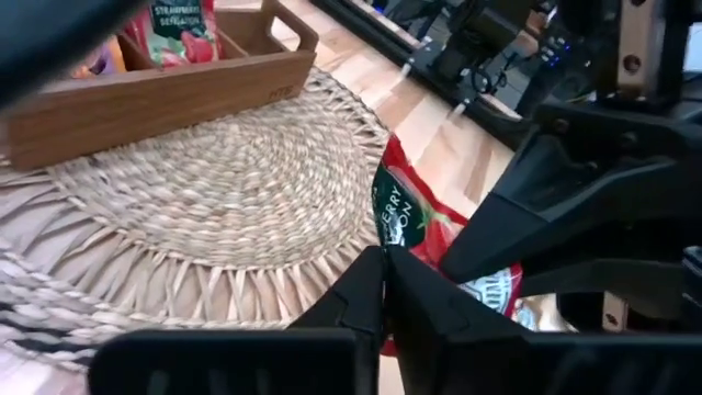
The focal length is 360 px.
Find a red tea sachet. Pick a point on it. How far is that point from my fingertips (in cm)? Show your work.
Where the fingertips would meet: pixel (386, 263), depth: about 11.0 cm
Red tea sachet: pixel (171, 29), depth: about 24.2 cm
Forward = object depth - fingertip depth = 24.2 - 11.0 = 13.2 cm
Right of the fingertips: about -13.5 cm
Down from the fingertips: about -13.7 cm
Total distance = sqrt(forward^2 + right^2 + down^2) = sqrt(13.2^2 + (-13.5)^2 + (-13.7)^2) = 23.3 cm
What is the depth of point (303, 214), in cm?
26.9
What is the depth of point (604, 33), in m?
0.126
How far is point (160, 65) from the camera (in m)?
0.237
